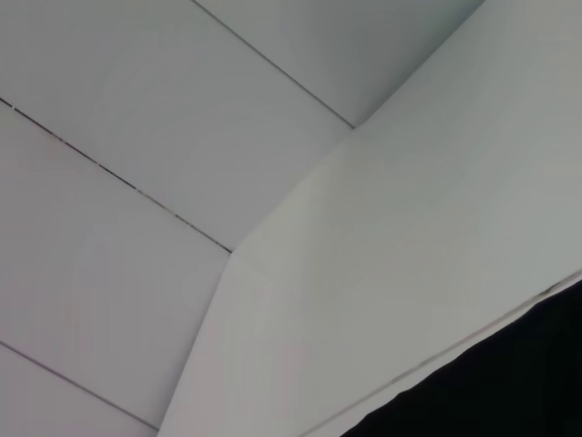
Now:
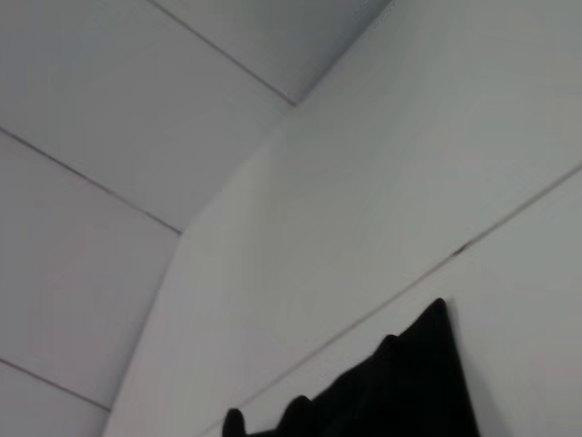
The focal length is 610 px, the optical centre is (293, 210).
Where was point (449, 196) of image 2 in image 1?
[532, 232]
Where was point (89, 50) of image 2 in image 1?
[154, 69]
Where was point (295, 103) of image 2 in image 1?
[354, 126]
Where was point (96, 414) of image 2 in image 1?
[144, 432]
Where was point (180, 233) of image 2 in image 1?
[230, 251]
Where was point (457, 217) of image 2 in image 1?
[543, 255]
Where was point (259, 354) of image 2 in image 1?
[318, 384]
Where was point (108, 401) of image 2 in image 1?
[156, 420]
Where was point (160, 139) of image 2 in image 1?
[217, 158]
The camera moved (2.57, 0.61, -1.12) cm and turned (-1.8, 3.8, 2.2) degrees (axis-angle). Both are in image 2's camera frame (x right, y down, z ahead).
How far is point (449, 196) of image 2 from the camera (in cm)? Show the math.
Match in image 1: (532, 232)
Lens distortion: small
With the camera's turn undone = (532, 232) rotated by (1.8, -3.8, -2.2) degrees = (487, 204)
Shift in x = 487 - 449 = 38 px
Pixels from centre = 487 - 293 = 194 px
Depth = (focal length × move right - pixels from centre × move ahead) / shift = (610 × 2.57 - 194 × (-1.12)) / 38 = (1567.7 - (-217.28)) / 38 = 1784.98 / 38 = 47.0 cm
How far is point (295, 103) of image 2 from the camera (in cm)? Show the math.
Match in image 1: (354, 126)
Lens distortion: small
With the camera's turn undone = (354, 126) rotated by (1.8, -3.8, -2.2) degrees = (310, 105)
Shift in x = 310 - 295 = 15 px
Pixels from centre = 310 - 293 = 17 px
Depth = (focal length × move right - pixels from centre × move ahead) / shift = (610 × 2.57 - 17 × (-1.12)) / 15 = (1567.7 - (-19.04)) / 15 = 1586.74 / 15 = 105.8 cm
